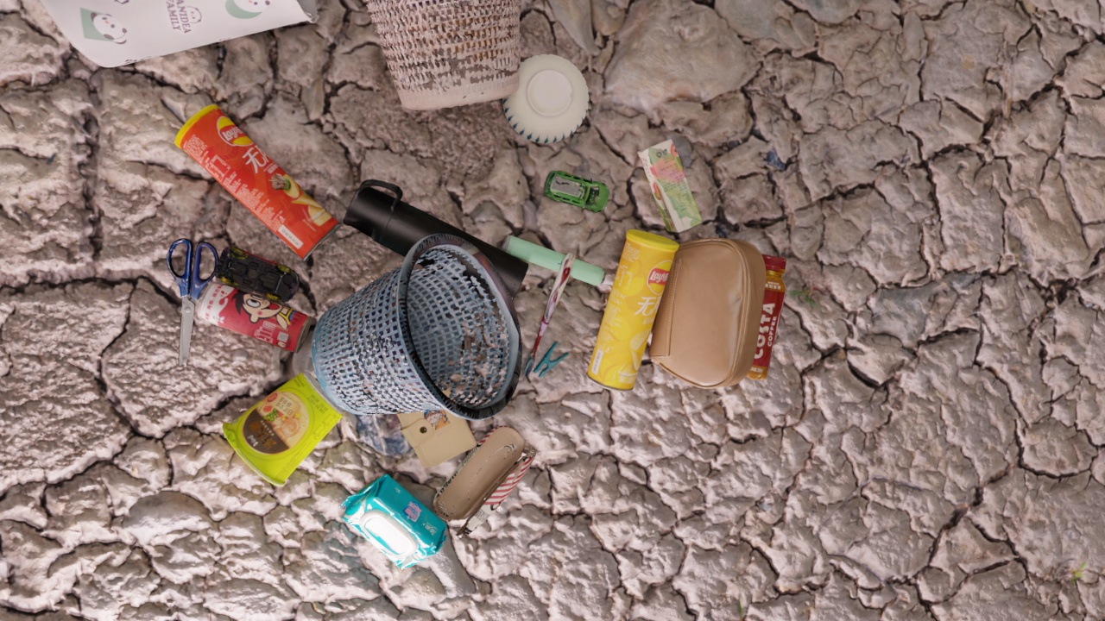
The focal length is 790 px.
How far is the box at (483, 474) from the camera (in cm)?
109.8
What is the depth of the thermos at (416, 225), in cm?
104.1
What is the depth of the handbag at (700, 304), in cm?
108.4
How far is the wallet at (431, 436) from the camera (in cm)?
110.0
